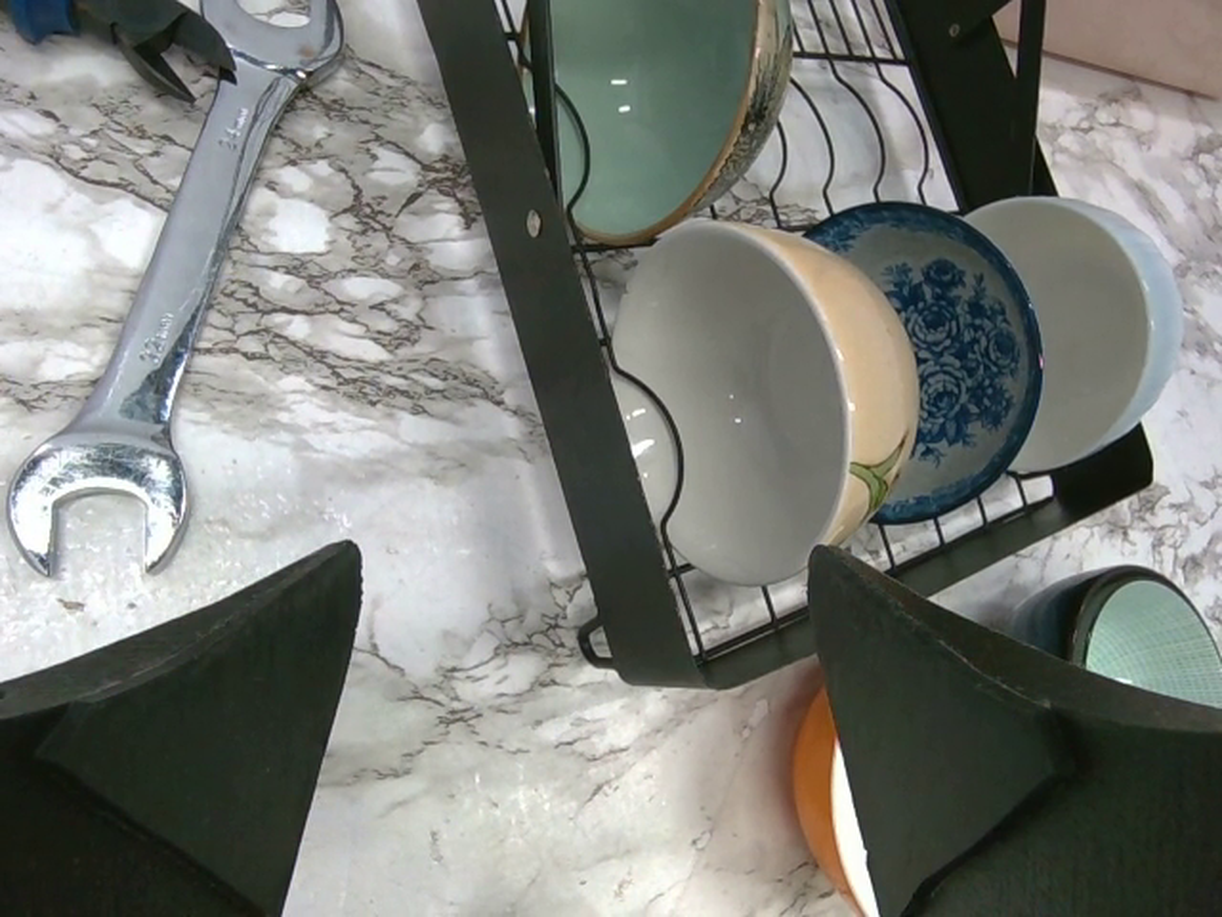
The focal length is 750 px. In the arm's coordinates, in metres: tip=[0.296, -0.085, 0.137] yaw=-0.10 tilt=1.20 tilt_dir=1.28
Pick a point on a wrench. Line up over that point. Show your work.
Wrench: pixel (117, 449)
Spot straight below the gripper: (434, 613)
Gap right in the image ≈ -0.099 m
Gap up in the image ≈ 0.041 m
Image right, in the arm's axes = (cos(yaw), sin(yaw)) = (cos(-0.10), sin(-0.10)) = (0.995, -0.100)
Image up, in the arm's axes = (-sin(yaw), cos(yaw)) = (0.100, 0.995)
Move = gap right × image right + gap up × image up = -0.099 × (0.995, -0.100) + 0.041 × (0.100, 0.995) = (-0.094, 0.051) m
Goal = tip + move = (0.296, -0.085) + (-0.094, 0.051) = (0.202, -0.034) m
Distance to move = √((-0.094)² + 0.051²) = 0.107 m
Lined up before moving (within 0.02 m)? 0.107 ≥ 0.02, so no
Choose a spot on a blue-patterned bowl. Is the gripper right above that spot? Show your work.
Blue-patterned bowl: pixel (961, 300)
Spot straight below the gripper: (434, 613)
Gap right in the image ≈ 0.173 m
Gap up in the image ≈ 0.118 m
Image right, in the arm's axes = (cos(yaw), sin(yaw)) = (cos(-0.10), sin(-0.10)) = (0.995, -0.100)
Image up, in the arm's axes = (-sin(yaw), cos(yaw)) = (0.100, 0.995)
Move = gap right × image right + gap up × image up = 0.173 × (0.995, -0.100) + 0.118 × (0.100, 0.995) = (0.184, 0.100) m
Goal = tip + move = (0.296, -0.085) + (0.184, 0.100) = (0.480, 0.015) m
Distance to move = √(0.184² + 0.100²) = 0.209 m
Lined up (within 0.02 m)? 0.209 ≥ 0.02, so no
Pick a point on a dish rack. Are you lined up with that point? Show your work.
Dish rack: pixel (909, 106)
Spot straight below the gripper: (434, 613)
Gap right in the image ≈ 0.248 m
Gap up in the image ≈ 0.297 m
Image right, in the arm's axes = (cos(yaw), sin(yaw)) = (cos(-0.10), sin(-0.10)) = (0.995, -0.100)
Image up, in the arm's axes = (-sin(yaw), cos(yaw)) = (0.100, 0.995)
Move = gap right × image right + gap up × image up = 0.248 × (0.995, -0.100) + 0.297 × (0.100, 0.995) = (0.276, 0.271) m
Goal = tip + move = (0.296, -0.085) + (0.276, 0.271) = (0.572, 0.186) m
Distance to move = √(0.276² + 0.271²) = 0.387 m
Lined up (within 0.02 m)? 0.387 ≥ 0.02, so no
